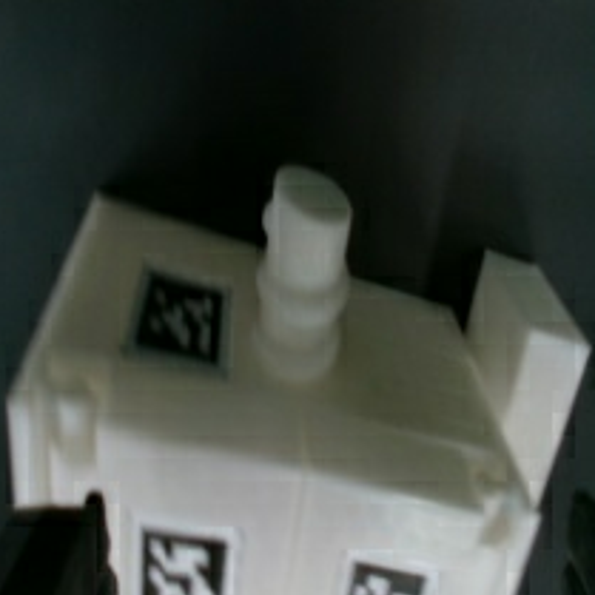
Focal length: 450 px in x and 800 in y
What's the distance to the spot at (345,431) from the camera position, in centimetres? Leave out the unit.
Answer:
11.0
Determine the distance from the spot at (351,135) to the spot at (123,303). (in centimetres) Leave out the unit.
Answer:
7.3
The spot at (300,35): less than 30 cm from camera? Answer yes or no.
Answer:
yes
